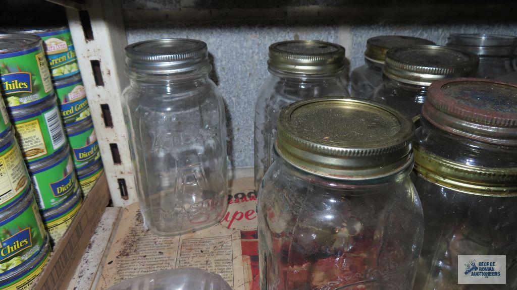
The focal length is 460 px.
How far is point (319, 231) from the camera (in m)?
0.300
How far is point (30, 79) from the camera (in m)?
0.348
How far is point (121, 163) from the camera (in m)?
0.445
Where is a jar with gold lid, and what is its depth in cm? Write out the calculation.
Position in the image: (294, 87)
Edge pixels: (255, 188), (324, 42)
Apparent size = sqrt((324 - 255)^2 + (188 - 42)^2) = 161 px
Actual size: about 14.4 cm
Distance = focal length * actual size / apparent size = 460 * 14.4 / 161 = 41.1 cm
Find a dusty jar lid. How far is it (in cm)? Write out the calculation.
Position in the image: (345, 138)
Edge pixels: (278, 131), (410, 145)
Apparent size = sqrt((410 - 278)^2 + (145 - 131)^2) = 133 px
Actual size: about 7.8 cm
Distance = focal length * actual size / apparent size = 460 * 7.8 / 133 = 27.0 cm
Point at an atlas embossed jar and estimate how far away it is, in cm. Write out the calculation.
Position in the image: (176, 134)
Edge pixels: (165, 40), (187, 232)
Apparent size = sqrt((187 - 165)^2 + (232 - 40)^2) = 193 px
Actual size: about 18.1 cm
Distance = focal length * actual size / apparent size = 460 * 18.1 / 193 = 43.1 cm
